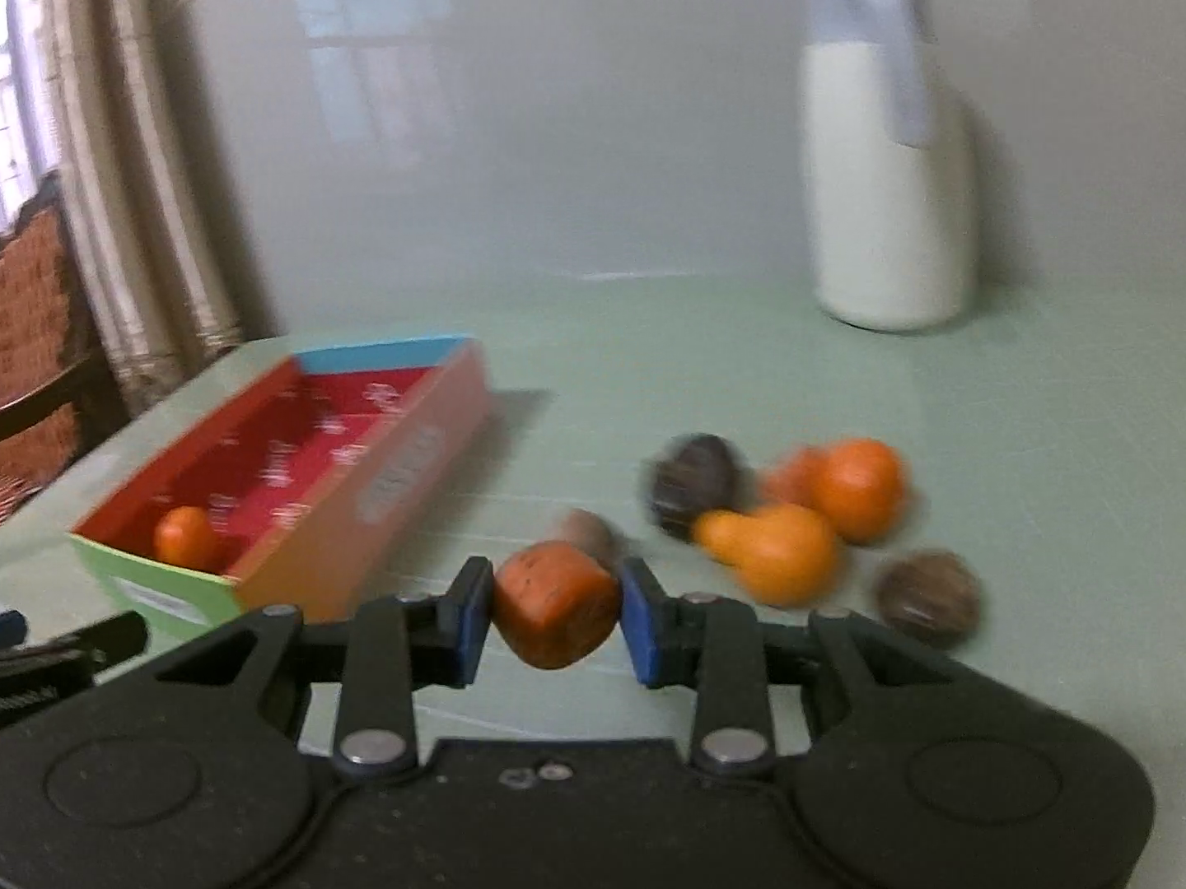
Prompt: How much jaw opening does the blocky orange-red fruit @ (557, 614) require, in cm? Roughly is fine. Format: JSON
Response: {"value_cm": 3}

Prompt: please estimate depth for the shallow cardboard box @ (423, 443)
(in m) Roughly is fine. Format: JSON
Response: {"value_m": 0.33}

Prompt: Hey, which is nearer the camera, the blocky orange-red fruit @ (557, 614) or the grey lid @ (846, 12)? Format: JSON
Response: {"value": "blocky orange-red fruit"}

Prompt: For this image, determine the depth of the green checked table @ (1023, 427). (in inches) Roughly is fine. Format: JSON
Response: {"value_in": 11}

